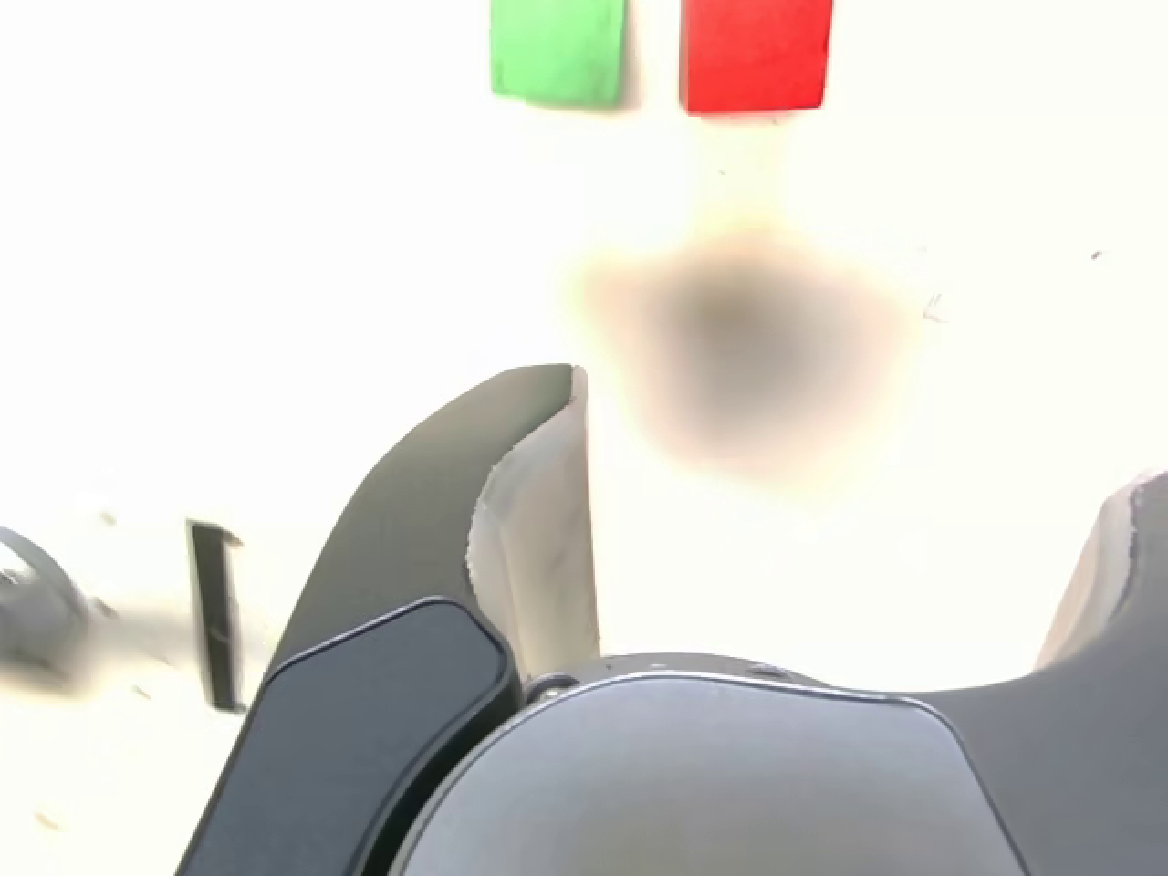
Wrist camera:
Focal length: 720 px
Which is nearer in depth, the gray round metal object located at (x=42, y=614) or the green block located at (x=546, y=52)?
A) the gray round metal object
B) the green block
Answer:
B) the green block
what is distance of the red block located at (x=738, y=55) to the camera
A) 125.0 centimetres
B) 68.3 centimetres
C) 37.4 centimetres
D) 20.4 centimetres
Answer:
D) 20.4 centimetres
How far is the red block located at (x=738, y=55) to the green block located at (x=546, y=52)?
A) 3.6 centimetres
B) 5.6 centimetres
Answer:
B) 5.6 centimetres
